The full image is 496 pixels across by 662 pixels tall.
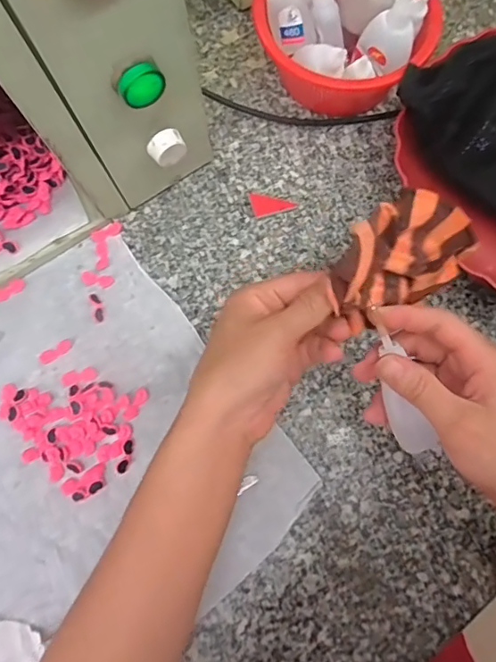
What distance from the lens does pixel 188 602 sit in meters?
0.281

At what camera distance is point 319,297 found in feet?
0.948

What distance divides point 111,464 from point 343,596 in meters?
0.184

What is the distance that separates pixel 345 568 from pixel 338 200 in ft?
0.918

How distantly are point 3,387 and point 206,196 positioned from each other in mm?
216

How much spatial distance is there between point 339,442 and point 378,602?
10.5 cm

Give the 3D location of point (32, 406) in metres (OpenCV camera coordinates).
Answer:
(-0.157, 0.053, 0.389)

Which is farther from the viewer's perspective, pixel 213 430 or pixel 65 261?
pixel 65 261

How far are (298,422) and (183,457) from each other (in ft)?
0.428

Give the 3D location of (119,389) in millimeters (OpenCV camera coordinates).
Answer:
(-95, 41, 390)

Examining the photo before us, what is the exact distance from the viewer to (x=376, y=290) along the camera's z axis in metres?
0.305

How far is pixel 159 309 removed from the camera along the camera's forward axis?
0.404 m

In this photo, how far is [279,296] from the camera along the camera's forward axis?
302 millimetres

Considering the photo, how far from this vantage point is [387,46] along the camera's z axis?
1.226 ft

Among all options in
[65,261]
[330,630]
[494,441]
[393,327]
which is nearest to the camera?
[494,441]

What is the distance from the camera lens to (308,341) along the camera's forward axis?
0.322 meters

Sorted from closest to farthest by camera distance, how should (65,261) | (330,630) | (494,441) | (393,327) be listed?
(494,441) → (393,327) → (330,630) → (65,261)

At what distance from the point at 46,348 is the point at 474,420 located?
0.306 metres

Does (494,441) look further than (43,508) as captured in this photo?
No

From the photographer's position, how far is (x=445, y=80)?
1.126 feet

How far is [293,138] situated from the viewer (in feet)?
1.420

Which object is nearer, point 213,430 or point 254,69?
point 213,430

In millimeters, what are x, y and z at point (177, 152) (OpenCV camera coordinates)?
(-49, -128, 348)
